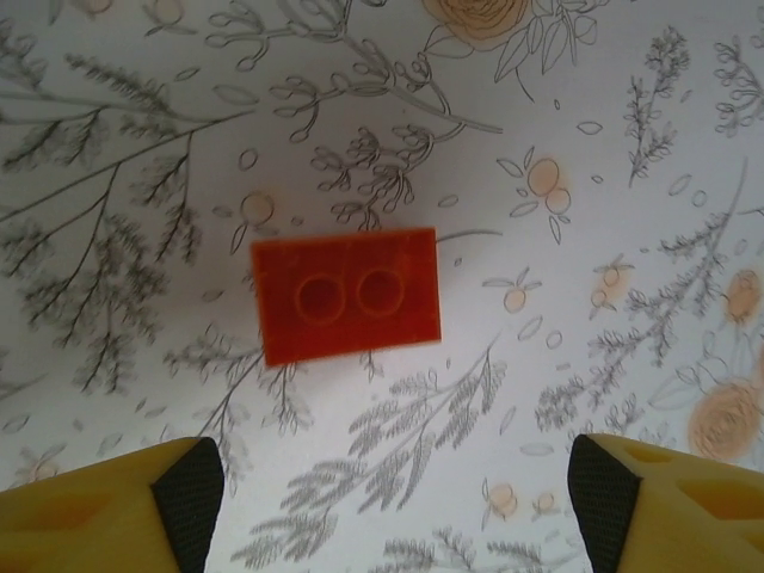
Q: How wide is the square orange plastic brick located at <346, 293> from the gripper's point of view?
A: 0.031 meters
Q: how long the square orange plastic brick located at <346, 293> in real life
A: 0.047 meters
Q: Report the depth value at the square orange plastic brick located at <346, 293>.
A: 0.121 meters
